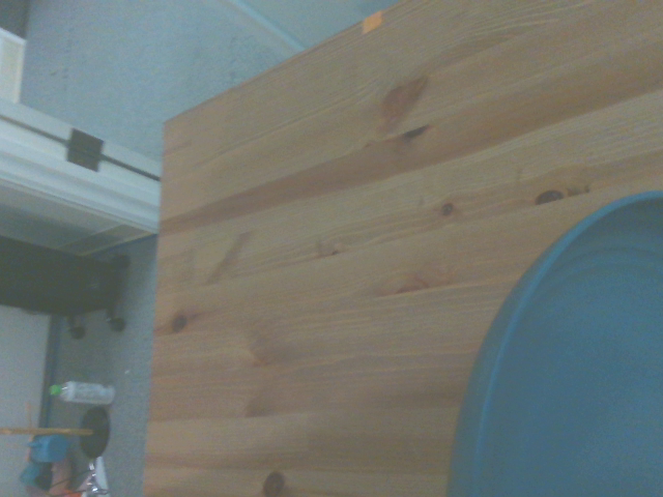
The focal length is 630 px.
The z-distance from the camera to the surface at x=505, y=51 is 19.5 inches.
The surface at x=383, y=27 sits 22.9 inches from the camera.
Between the surface at x=565, y=38 and the surface at x=70, y=120, the more distant from the lens is the surface at x=70, y=120.
The surface at x=424, y=66 lies at roughly 21.3 inches from the camera.
In the real scene, the surface at x=70, y=120 and the surface at x=204, y=368 are separated by 93.7 inches, point to point.
The surface at x=172, y=59 is at a depth of 89.9 inches.
